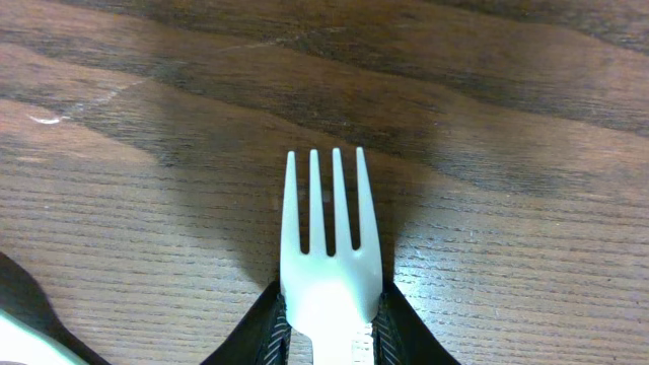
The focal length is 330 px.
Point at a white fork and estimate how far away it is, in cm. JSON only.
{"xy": [332, 285], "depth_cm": 7.9}
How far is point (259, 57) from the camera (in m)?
0.07
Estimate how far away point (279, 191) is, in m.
0.08
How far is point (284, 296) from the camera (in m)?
0.09
